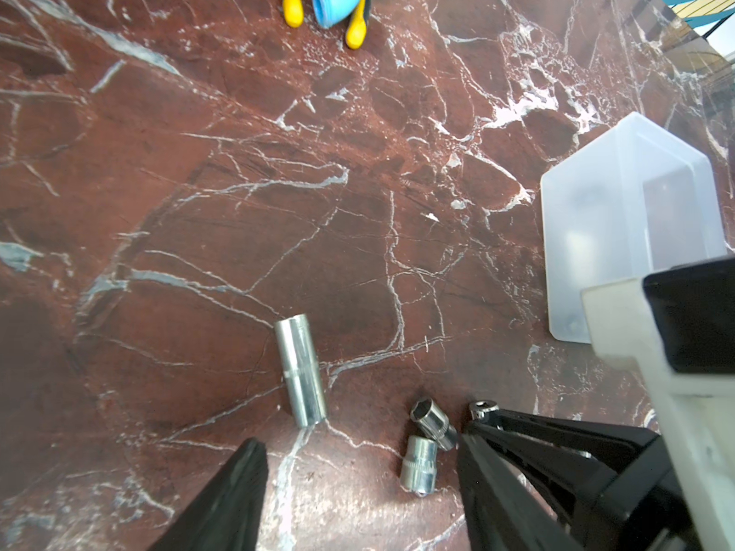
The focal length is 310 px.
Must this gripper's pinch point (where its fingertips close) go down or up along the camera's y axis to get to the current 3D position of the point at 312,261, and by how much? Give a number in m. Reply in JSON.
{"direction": "up", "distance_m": 0.058}

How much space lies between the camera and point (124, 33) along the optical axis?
5.80 inches

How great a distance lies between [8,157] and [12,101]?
0.023 m

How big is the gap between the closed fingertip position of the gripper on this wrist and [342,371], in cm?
7.3

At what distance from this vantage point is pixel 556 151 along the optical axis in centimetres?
28.7

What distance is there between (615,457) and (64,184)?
269 millimetres

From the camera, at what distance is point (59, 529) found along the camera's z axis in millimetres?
112

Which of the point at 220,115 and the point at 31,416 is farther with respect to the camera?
the point at 220,115

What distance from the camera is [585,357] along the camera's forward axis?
258mm

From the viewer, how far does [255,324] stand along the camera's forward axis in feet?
0.499

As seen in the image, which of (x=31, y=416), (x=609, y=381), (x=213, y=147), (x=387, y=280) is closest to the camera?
(x=31, y=416)

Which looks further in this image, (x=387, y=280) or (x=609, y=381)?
(x=609, y=381)

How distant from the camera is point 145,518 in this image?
123mm

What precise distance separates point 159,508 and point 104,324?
2.94 inches

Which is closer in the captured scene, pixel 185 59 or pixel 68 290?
pixel 68 290

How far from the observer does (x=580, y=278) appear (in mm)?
224

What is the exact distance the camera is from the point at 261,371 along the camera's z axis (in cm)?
15.0

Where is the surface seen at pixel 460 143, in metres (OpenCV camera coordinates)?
(0.070, -0.093, 0.235)

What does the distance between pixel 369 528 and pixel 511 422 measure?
9.7 cm

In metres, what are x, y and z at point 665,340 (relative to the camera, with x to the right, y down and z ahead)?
(0.093, 0.019, 0.098)

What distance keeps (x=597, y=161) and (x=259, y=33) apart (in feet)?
0.777

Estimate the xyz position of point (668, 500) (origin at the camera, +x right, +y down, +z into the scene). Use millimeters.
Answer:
(108, 76, 113)

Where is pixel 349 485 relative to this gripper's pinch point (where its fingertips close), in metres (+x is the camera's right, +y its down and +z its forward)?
(-0.008, 0.051, 0.064)

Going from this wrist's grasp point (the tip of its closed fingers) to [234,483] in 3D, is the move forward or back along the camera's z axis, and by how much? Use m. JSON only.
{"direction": "back", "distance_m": 0.023}

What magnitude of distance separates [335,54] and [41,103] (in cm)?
15.2

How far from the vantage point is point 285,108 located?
178mm

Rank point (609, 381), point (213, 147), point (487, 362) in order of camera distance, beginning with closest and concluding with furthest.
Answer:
point (213, 147) < point (487, 362) < point (609, 381)
